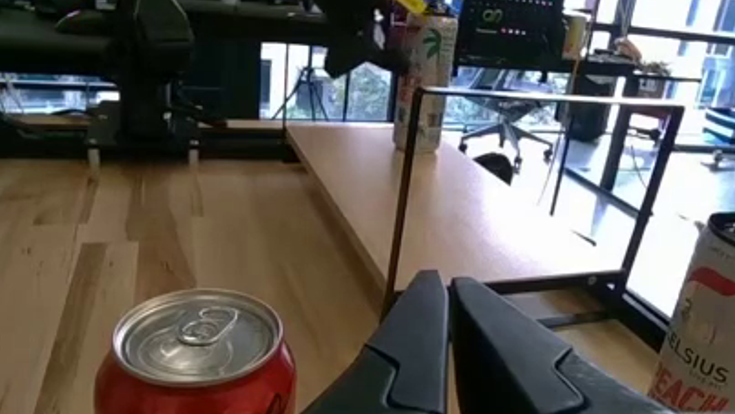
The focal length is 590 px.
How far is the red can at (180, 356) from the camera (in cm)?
18.1
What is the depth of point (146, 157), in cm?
70.0
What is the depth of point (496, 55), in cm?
246.2
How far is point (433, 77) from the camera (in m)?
0.66
